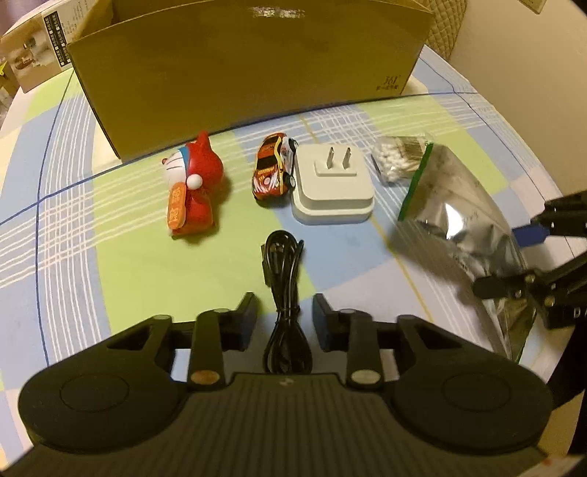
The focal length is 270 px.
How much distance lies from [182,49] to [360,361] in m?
0.207

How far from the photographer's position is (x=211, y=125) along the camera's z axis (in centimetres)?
23.4

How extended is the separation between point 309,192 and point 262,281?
0.070 meters

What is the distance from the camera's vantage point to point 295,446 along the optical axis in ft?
0.129

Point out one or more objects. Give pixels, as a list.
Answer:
- black cable (284, 278)

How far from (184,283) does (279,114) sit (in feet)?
0.606

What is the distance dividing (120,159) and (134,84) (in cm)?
8.7

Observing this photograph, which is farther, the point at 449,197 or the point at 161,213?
the point at 161,213

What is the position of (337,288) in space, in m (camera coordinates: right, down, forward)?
(0.036, 0.039, 0.188)

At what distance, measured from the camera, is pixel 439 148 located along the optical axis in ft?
0.569

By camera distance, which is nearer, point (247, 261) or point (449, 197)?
point (449, 197)

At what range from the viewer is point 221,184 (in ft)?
0.722

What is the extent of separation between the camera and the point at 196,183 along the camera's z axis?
0.164 m

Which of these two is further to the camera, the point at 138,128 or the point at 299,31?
the point at 138,128

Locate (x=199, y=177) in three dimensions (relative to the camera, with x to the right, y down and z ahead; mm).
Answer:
(-55, -35, 166)

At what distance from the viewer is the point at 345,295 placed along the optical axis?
18.6cm

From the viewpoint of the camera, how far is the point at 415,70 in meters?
0.349

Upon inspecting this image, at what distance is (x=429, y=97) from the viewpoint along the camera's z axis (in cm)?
31.9
